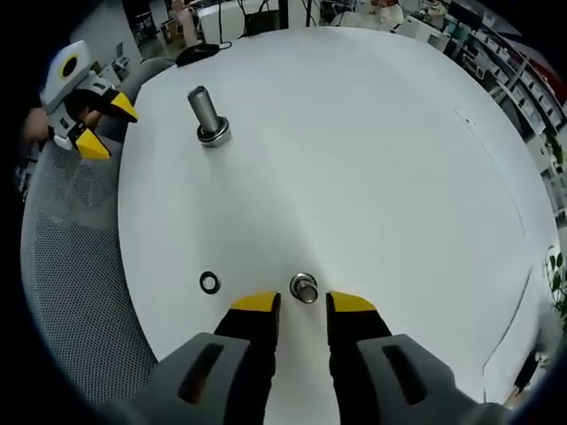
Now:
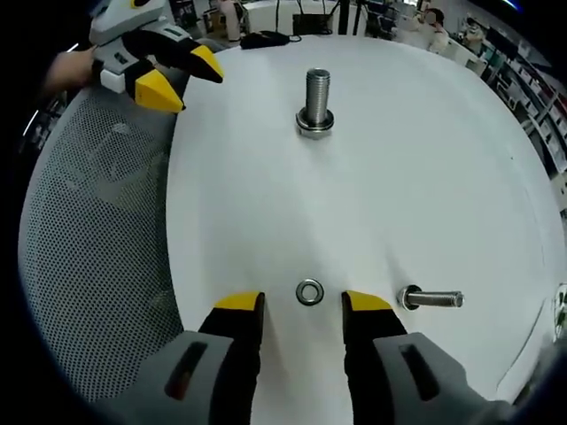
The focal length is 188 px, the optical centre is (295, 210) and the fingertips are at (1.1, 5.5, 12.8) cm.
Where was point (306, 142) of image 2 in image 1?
[207, 153]
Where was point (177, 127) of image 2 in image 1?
[123, 161]
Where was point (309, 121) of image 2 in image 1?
[207, 132]
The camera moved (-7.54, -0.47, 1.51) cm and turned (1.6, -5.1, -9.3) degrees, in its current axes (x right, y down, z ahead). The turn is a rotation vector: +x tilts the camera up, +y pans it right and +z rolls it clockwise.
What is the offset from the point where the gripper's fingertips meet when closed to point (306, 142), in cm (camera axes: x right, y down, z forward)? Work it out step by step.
Match in image 1: (207, 153)
Lens distortion: too large to triangulate
Depth by eye ≈ 17.3 cm
Right of the camera ≈ 1.0 cm
Down from the camera ≈ -6.6 cm
Offset = (right, down, depth) − fingertips = (1.0, -6.6, 17.3) − (1.1, 5.5, 12.8) = (-0.1, -12.1, 4.5) cm
Between the fingers? no
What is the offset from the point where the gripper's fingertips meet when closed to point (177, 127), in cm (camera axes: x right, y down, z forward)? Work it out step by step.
Match in image 1: (123, 161)
Lens distortion: too large to triangulate
Depth by eye ≈ 19.7 cm
Right of the camera ≈ -15.9 cm
Down from the camera ≈ -11.2 cm
Offset = (right, down, depth) − fingertips = (-15.9, -11.2, 19.7) − (1.1, 5.5, 12.8) = (-17.0, -16.7, 6.9) cm
Between the fingers? no
